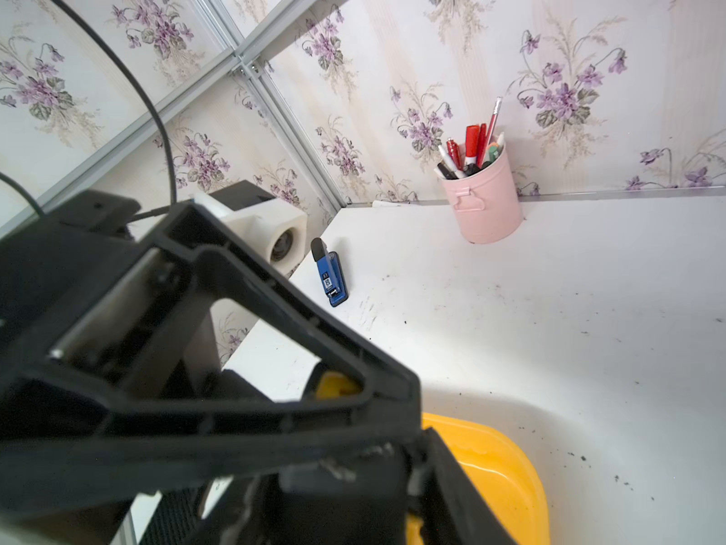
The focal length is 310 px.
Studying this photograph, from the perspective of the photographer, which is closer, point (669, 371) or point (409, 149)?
point (669, 371)

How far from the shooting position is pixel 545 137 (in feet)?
1.50

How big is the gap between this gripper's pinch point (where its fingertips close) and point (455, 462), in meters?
0.04

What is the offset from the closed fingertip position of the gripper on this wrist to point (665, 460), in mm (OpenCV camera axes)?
(238, 85, 156)

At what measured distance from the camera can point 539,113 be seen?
17.32 inches

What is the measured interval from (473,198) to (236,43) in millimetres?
562

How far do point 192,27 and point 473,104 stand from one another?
0.55 metres

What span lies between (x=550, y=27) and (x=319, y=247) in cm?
45.0

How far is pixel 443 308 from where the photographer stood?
0.45m

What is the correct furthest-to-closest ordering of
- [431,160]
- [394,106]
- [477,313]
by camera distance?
[431,160] > [394,106] > [477,313]

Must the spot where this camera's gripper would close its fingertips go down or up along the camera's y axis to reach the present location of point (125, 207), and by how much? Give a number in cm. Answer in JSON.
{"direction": "up", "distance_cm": 6.7}

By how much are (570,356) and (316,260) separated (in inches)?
16.31

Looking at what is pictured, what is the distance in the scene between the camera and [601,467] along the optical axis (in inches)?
10.43

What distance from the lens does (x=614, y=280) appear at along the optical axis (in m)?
0.36

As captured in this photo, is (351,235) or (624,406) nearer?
(624,406)

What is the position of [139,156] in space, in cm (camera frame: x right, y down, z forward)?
(-41.1, -19.7, 53.3)

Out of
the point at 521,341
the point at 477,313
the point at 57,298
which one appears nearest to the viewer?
the point at 57,298

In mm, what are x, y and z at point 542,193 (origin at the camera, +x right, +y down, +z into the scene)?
(290, -119, 514)

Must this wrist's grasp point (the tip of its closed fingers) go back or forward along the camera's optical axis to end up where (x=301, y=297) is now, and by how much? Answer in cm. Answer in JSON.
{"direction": "back", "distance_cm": 2.0}

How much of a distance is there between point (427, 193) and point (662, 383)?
459 millimetres

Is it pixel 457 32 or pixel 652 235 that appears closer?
pixel 652 235

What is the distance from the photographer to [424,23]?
1.432 ft

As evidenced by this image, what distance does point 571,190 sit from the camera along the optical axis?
1.593ft

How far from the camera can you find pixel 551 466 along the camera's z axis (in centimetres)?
28.0

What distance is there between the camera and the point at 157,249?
68 mm

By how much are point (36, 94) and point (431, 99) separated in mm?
621

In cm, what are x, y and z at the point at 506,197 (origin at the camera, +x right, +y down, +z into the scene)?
(19.8, -9.8, 43.9)
